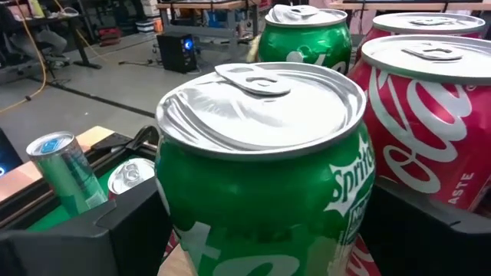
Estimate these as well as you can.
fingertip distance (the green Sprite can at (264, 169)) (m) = 0.053
